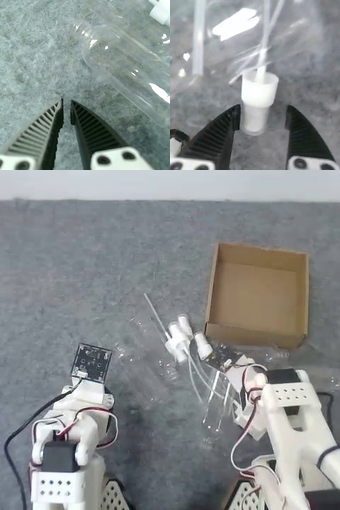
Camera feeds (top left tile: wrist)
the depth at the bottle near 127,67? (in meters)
0.149m
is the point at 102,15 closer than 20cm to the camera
Yes
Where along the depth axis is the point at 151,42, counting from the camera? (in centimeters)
15.2cm
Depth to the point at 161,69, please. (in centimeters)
14.5cm
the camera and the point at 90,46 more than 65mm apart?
Yes
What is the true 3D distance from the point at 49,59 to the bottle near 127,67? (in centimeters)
7.5cm
